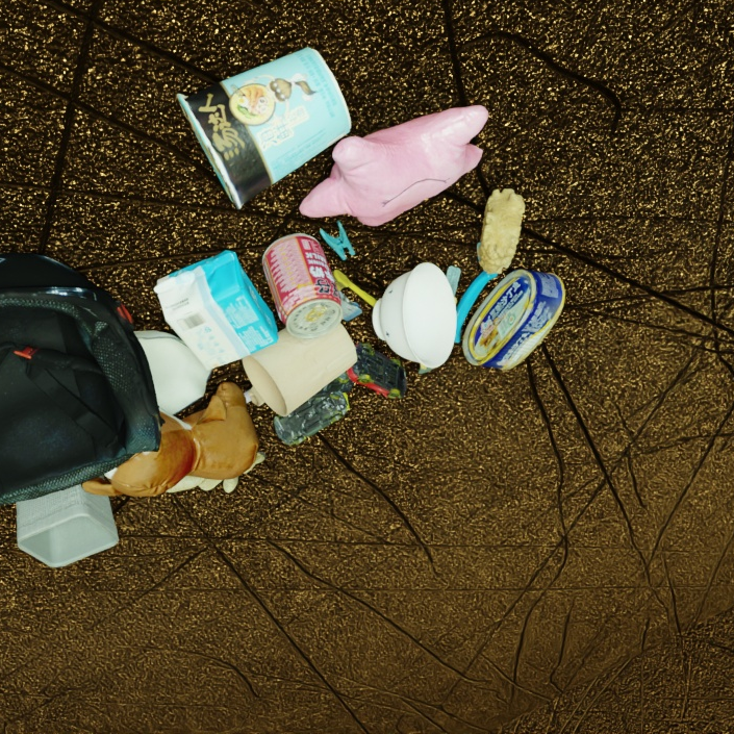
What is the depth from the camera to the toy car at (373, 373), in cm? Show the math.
Opposite edges: (348, 369), (404, 395)
Actual span parallel to the image plane ≈ 7.8 cm
Span in pixels = √((404 − 348)² + (395 − 369)²) = 62 px
Focal length ≈ 960 px
Depth = focal length × actual span ÷ span in pixels = 960 × 7.8 ÷ 62 = 120.8 cm
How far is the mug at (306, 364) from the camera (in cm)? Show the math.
Opposite edges: (252, 401), (346, 329)
Actual span parallel to the image plane ≈ 13.5 cm
Span in pixels = √((346 − 252)² + (401 − 329)²) = 118 px
Depth = focal length × actual span ÷ span in pixels = 960 × 13.5 ÷ 118 = 109.8 cm
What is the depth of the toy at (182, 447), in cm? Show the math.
Opposite edges: (86, 491), (249, 411)
Actual span parallel to the image plane ≈ 20.3 cm
Span in pixels = √((249 − 86)² + (491 − 411)²) = 182 px
Depth = focal length × actual span ÷ span in pixels = 960 × 20.3 ÷ 182 = 107.1 cm
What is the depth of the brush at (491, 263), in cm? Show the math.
Opposite edges: (502, 190), (459, 341)
Actual span parallel to the image plane ≈ 17.9 cm
Span in pixels = √((502 − 459)² + (341 − 190)²) = 157 px
Depth = focal length × actual span ÷ span in pixels = 960 × 17.9 ÷ 157 = 109.5 cm
